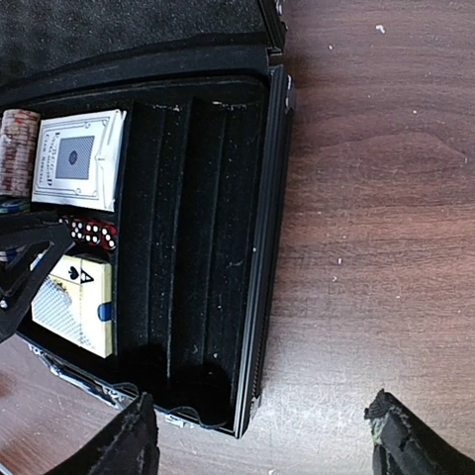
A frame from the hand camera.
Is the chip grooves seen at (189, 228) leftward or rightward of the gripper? left
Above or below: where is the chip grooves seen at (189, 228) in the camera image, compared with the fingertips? above
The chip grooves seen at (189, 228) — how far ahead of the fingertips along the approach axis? 4.4 inches
